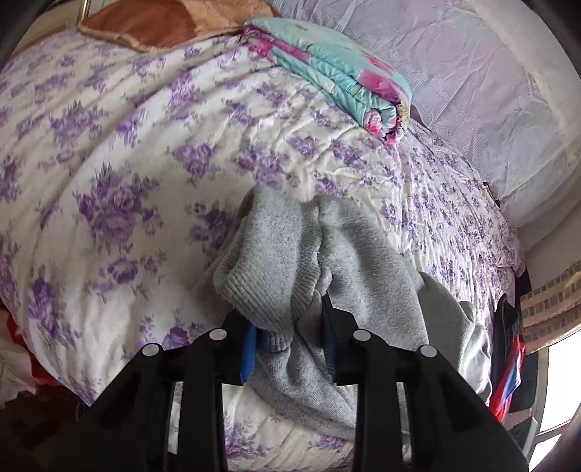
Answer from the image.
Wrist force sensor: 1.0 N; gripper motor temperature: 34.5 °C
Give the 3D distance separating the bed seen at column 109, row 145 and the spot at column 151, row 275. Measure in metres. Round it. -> 0.12 m
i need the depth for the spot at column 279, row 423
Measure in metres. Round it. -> 0.12 m
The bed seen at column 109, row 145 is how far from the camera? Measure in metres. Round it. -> 0.13 m
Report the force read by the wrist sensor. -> The wrist force sensor reads 1.0 N.
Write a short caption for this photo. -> Gripper handling grey fabric on a bed
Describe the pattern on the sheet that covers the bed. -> It has purple flowers scattered over a pale background.
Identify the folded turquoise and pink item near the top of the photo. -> It is a folded piece of patterned cloth.
